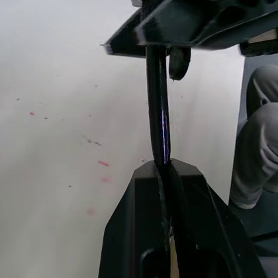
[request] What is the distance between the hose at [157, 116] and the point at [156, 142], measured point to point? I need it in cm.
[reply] 1.0 cm
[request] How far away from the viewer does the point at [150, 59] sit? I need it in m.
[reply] 0.086 m
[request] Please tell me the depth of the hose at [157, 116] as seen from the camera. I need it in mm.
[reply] 88 mm
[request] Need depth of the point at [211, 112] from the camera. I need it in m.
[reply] 0.359 m
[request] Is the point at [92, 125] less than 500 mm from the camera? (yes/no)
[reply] Yes
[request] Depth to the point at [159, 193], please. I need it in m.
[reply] 0.071 m
